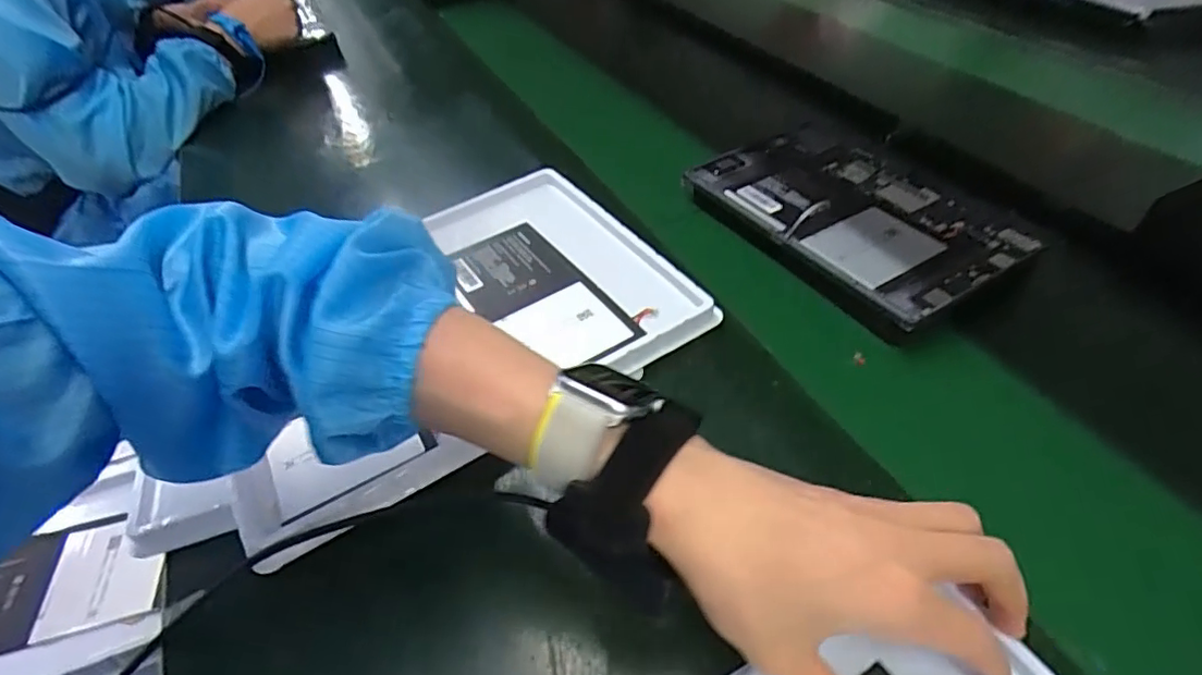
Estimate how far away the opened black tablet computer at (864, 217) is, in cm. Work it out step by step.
Endpoints: (686, 174), (1041, 249)
Real size ≈ 30.4 cm
Apparent size = √((1041 − 686)² + (249 − 174)²) = 363 px
Focal length ≈ 620 px
Distance = focal length × real size ÷ apparent size = 620 × 30.4 ÷ 363 = 51.9 cm
